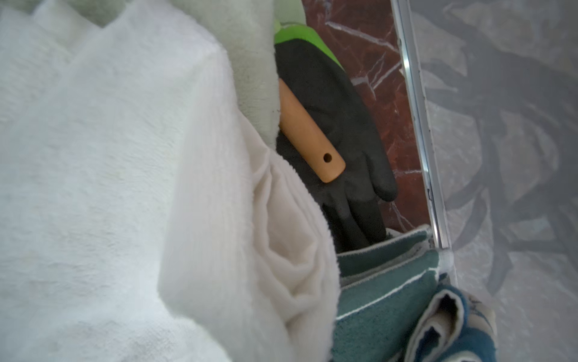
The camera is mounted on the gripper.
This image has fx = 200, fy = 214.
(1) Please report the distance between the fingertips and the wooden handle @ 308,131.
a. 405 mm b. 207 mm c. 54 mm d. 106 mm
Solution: d. 106 mm
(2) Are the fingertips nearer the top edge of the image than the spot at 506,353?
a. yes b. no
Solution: a. yes
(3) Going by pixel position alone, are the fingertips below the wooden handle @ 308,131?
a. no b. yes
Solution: b. yes
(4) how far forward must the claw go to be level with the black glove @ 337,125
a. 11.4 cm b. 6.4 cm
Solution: a. 11.4 cm
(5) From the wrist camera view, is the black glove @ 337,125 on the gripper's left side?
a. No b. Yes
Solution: a. No
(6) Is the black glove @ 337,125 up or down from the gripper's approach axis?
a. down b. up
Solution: b. up
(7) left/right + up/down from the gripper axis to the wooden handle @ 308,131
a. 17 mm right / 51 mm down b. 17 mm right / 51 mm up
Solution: b. 17 mm right / 51 mm up
